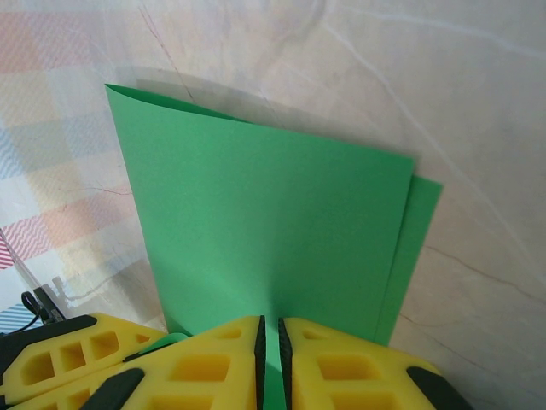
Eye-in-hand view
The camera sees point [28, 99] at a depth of 18 centimetres.
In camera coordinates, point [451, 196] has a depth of 5 centimetres.
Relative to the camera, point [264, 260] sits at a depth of 8 centimetres.
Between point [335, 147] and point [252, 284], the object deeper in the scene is point [252, 284].
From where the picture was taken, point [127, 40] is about 9 centimetres away.
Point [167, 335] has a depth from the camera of 15 centimetres.
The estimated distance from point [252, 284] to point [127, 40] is 8 centimetres.
